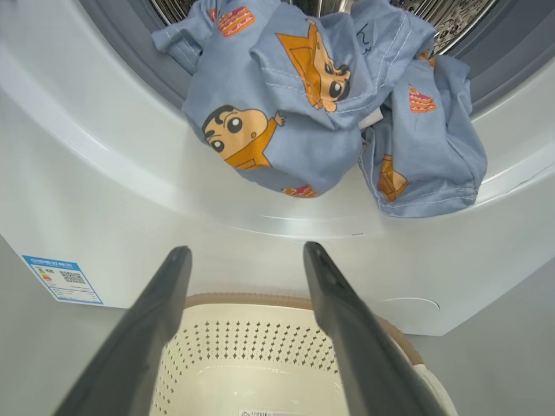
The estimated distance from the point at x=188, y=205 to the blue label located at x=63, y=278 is 0.22 metres.
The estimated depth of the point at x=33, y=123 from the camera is 0.18 metres.
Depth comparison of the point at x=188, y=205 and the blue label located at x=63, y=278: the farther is the blue label located at x=63, y=278.
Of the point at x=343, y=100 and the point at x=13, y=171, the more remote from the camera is the point at x=13, y=171.
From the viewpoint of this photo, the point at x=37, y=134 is 0.19 metres away.
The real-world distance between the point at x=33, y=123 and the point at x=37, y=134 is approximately 0.01 metres.
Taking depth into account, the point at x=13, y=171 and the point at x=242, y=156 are 0.20 metres apart.
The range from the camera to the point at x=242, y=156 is 0.14 metres.
